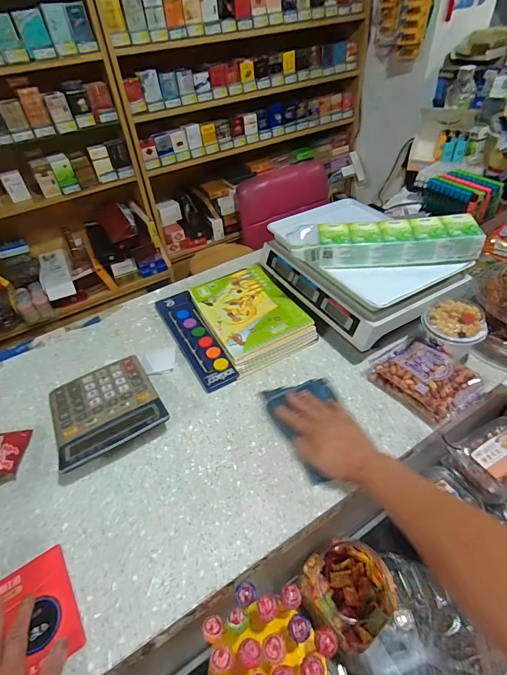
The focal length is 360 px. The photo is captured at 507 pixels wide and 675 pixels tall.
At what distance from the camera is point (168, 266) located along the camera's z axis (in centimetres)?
152.2

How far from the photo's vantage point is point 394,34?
55.81 inches

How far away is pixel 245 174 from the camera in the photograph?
1.604 metres

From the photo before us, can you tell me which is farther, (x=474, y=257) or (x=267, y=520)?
(x=474, y=257)

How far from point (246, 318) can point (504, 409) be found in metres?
0.594

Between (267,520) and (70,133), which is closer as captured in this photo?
(267,520)

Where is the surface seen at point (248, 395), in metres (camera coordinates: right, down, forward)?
(-0.008, 0.097, 0.610)

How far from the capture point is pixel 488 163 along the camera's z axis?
92.6cm

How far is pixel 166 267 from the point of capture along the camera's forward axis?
152.3 cm

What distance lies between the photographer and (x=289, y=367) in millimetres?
649

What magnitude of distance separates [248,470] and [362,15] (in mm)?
1849

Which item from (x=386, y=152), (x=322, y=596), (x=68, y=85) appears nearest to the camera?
(x=322, y=596)

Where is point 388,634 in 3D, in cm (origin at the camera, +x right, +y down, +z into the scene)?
(23.1, 50.9, 62.3)

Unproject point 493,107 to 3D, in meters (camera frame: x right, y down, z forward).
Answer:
(0.715, -0.687, 1.087)

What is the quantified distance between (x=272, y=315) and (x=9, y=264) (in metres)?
1.193

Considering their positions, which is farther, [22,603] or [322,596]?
[322,596]

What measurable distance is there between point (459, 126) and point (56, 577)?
1.320m

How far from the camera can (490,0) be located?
1.381 metres

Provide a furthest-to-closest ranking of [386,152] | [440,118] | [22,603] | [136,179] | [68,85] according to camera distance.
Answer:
[386,152], [136,179], [68,85], [440,118], [22,603]

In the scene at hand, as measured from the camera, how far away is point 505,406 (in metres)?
0.785

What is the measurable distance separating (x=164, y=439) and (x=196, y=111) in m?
1.277

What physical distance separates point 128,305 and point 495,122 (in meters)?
0.976

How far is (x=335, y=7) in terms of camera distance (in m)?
1.416
